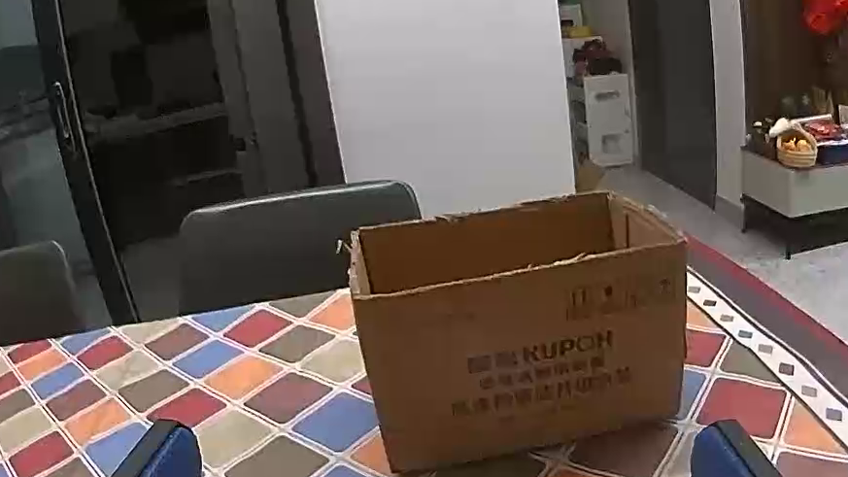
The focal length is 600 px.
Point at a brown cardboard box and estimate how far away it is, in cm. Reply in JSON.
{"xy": [530, 323], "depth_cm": 38.7}
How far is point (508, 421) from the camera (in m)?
0.414
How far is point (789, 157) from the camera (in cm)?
202.6
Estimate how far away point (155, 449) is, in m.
0.098
